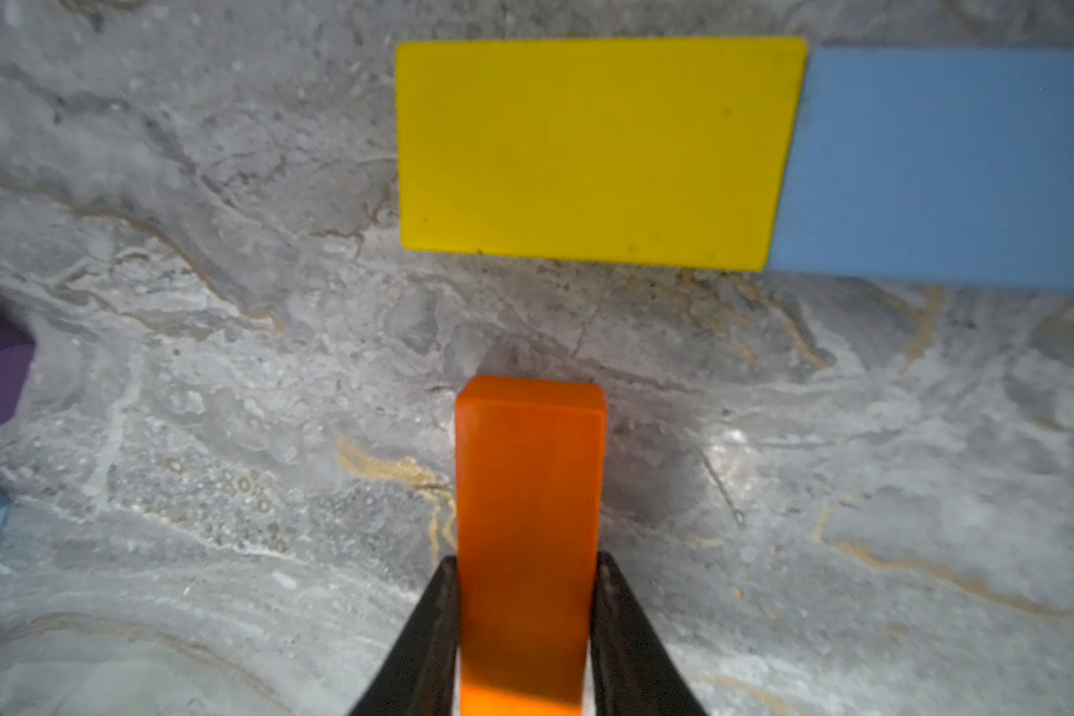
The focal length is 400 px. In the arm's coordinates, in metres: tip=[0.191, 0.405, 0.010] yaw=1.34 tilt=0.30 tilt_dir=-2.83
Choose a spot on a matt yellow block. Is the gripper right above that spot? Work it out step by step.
Matt yellow block: at (595, 148)
Spot straight below the gripper: (532, 579)
Gap right in the picture ~ 0.011 m
Gap up in the picture ~ 0.084 m
Picture right, in the arm's axes = (cos(yaw), sin(yaw)) = (cos(1.34), sin(1.34)) = (0.229, 0.973)
Picture up, in the arm's axes = (-sin(yaw), cos(yaw)) = (-0.973, 0.229)
Move = gap right * picture right + gap up * picture up = 0.011 * (0.229, 0.973) + 0.084 * (-0.973, 0.229) = (-0.079, 0.030) m
Target = tip + move = (0.191, 0.405) + (-0.079, 0.030) = (0.112, 0.435) m
Distance to move = sqrt((-0.079)**2 + 0.030**2) = 0.085 m
Lined up (within 0.02 m)? 0.085 >= 0.02, so no
